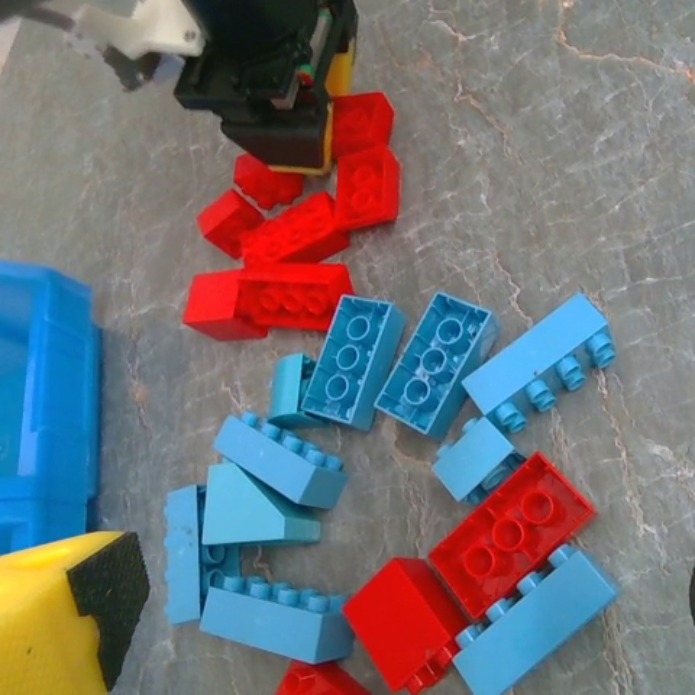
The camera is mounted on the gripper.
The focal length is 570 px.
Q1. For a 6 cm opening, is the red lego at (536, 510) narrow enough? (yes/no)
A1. Yes.

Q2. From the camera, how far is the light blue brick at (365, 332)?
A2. 28.7 cm.

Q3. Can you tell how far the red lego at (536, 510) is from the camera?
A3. 22.9 cm.

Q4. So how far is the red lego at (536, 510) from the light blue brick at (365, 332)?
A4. 11.9 cm.

